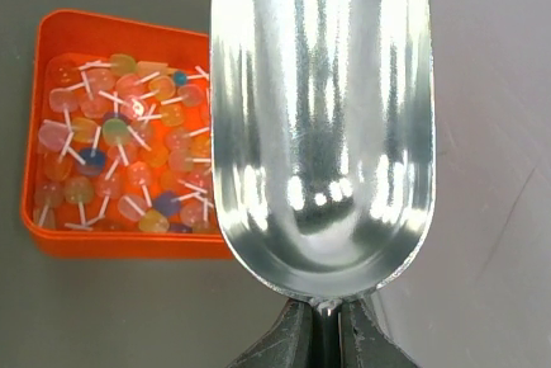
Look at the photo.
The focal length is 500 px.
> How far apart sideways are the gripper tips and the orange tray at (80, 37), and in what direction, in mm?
214 millimeters to the left.
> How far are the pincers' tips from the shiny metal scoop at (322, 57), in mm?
69 millimeters.
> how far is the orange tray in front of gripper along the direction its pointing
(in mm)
308 millimeters.
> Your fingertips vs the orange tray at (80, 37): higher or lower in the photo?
Lower.
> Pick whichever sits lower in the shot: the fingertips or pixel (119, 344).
Pixel (119, 344).
